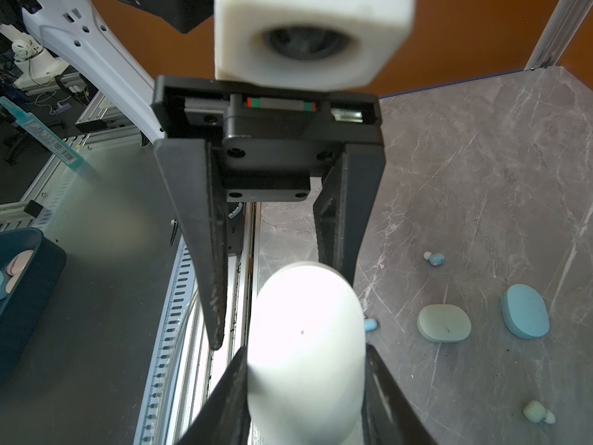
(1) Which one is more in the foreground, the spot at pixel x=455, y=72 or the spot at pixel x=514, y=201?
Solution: The closer one is the spot at pixel x=514, y=201.
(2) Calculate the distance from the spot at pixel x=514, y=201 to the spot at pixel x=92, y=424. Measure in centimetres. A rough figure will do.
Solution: My estimate is 69 cm.
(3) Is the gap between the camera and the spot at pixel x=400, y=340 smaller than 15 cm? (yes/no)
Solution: no
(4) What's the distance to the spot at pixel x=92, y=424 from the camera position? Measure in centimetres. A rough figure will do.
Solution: The camera is 35 cm from the spot at pixel x=92, y=424.
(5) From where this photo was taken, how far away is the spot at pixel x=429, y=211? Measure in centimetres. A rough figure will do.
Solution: About 41 cm from the camera.
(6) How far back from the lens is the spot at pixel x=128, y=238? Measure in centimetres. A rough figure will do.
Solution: It's about 50 cm away.
